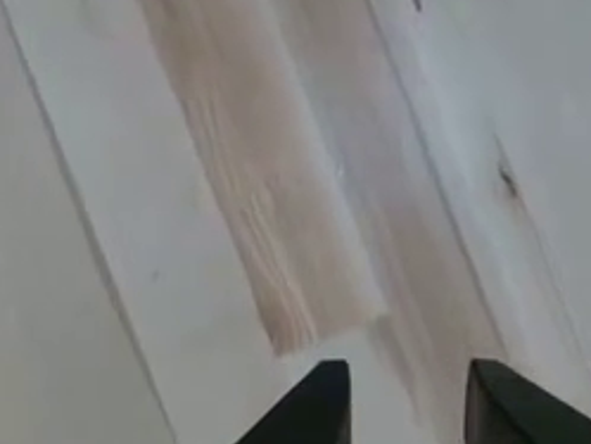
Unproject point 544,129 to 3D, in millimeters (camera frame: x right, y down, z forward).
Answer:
(92, -34, 284)

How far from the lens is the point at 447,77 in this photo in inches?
11.16

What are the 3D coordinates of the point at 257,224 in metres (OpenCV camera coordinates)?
(-0.013, 0.001, 0.279)

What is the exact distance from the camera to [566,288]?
0.281 meters

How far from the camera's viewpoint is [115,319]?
27.7 centimetres

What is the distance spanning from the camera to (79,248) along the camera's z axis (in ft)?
0.911

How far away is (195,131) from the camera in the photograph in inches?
11.04

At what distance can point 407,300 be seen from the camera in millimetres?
279

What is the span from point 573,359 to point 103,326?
0.172m

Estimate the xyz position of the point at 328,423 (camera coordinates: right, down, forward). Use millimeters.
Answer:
(4, 22, 83)

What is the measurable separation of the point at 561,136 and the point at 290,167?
0.101 metres

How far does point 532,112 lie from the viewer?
0.931ft

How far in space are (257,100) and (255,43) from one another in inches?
0.81

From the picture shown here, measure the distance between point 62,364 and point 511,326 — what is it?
162 millimetres

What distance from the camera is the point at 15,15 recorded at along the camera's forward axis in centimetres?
28.1

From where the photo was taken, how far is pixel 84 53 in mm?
281

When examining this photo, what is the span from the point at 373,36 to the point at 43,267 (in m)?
0.144
